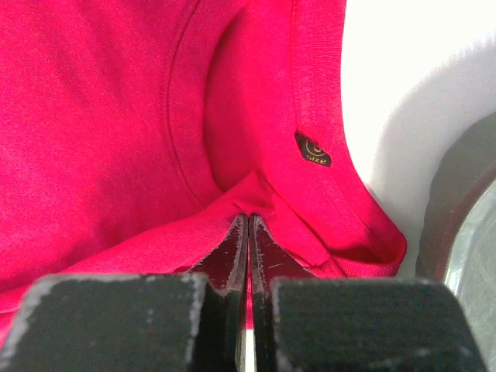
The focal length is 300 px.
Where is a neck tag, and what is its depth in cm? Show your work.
Pixel: (313, 149)
Opposite edges: (295, 138), (326, 166)
Size in the image = √((326 − 295)² + (166 − 138)²) = 42 px
Actual size ≈ 2.3 cm
Distance = focal length × actual size / size in the image = 300 × 2.3 / 42 = 16.4 cm
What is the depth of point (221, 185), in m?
0.181
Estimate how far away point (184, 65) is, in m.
0.150
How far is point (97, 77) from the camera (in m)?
0.156
